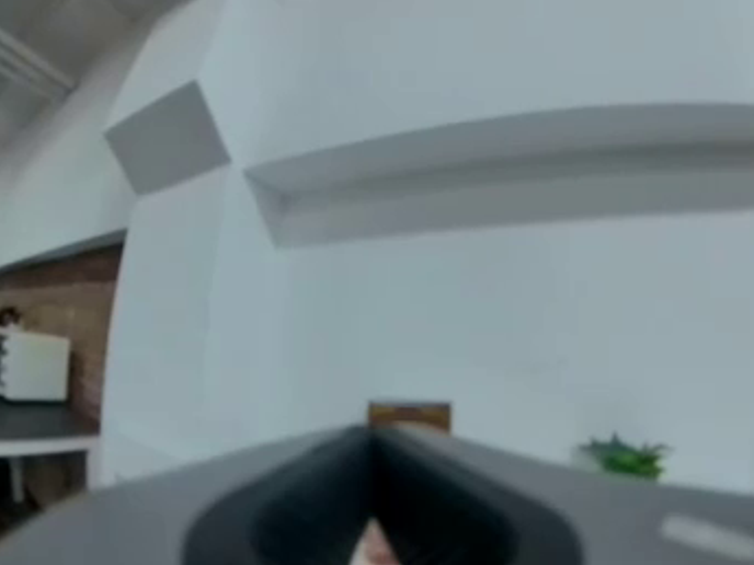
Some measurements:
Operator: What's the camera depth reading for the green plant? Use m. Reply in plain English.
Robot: Relative to the camera, the green plant sits at a depth of 0.419 m.
